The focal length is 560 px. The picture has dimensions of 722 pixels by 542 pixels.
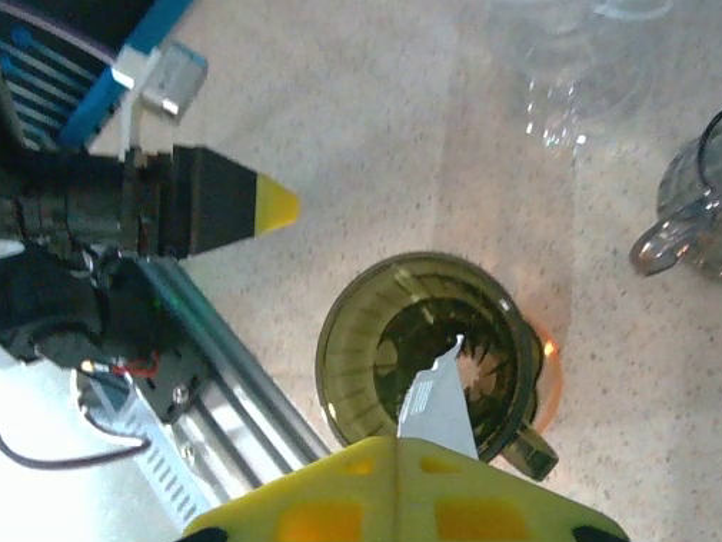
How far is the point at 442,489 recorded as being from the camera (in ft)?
0.235

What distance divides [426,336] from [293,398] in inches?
8.03

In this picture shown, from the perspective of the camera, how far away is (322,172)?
506 mm

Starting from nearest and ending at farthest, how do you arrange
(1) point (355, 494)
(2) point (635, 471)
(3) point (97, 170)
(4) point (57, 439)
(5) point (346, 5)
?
(1) point (355, 494), (3) point (97, 170), (2) point (635, 471), (5) point (346, 5), (4) point (57, 439)

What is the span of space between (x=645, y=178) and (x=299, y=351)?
30.1cm

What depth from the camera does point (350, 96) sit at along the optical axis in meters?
0.510

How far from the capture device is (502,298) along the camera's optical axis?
0.815 feet

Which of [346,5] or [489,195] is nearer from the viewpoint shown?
[489,195]

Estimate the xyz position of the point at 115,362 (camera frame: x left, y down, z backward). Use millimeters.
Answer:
(216, 81, -505)

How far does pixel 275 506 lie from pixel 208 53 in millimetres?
619

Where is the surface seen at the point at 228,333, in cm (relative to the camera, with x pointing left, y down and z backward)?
(12.0, 5.7, -51.7)

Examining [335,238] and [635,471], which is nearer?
[635,471]

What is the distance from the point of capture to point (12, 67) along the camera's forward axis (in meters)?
0.636

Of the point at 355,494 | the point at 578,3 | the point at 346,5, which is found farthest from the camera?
the point at 346,5

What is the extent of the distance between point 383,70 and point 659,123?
0.776 feet

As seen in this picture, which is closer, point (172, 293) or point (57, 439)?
point (172, 293)

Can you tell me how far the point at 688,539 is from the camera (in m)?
0.330

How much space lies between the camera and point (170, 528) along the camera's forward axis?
0.505 metres

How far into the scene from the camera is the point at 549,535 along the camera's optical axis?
6.0 centimetres

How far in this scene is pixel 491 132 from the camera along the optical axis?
1.448 ft

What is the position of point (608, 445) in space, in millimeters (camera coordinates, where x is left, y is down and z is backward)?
(-162, 114, -360)

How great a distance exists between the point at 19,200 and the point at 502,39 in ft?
1.209

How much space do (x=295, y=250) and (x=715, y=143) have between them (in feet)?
1.083
